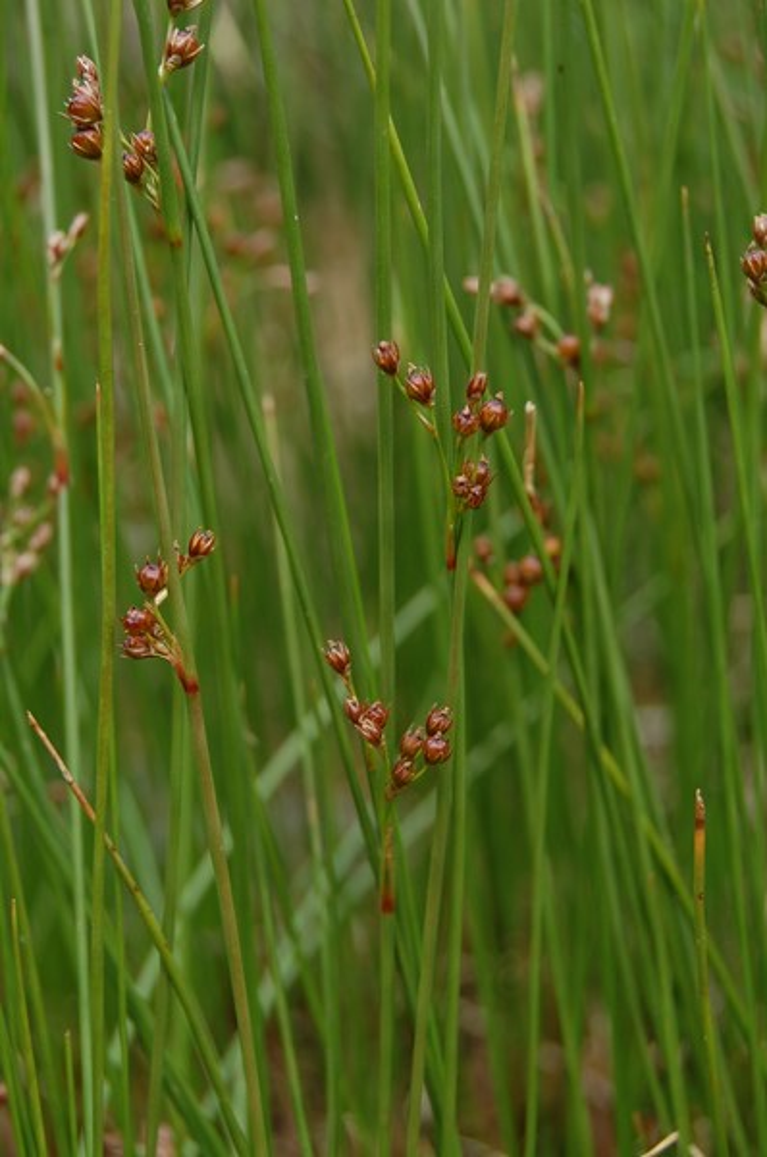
please estimate depth for the seed head cluster @ column 376, row 720
(in inches) Return JSON.
=> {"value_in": 15.4}
please estimate depth for point column 10, row 729
(in inches) Return JSON.
=> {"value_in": 19.4}
please estimate depth for point column 609, row 700
(in inches) Return JSON.
=> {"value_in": 19.9}
please estimate depth for point column 0, row 704
(in inches) Return JSON.
=> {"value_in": 19.8}
please estimate depth for point column 157, row 155
(in inches) Return JSON.
=> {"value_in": 15.0}
I'm wondering how far the seed head cluster @ column 376, row 720 is from point column 609, row 700. (in inches) Return JSON.
=> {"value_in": 4.9}
How far are point column 10, row 729 and point column 0, row 704 from each other, in inches? Return JSON.
=> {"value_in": 0.4}
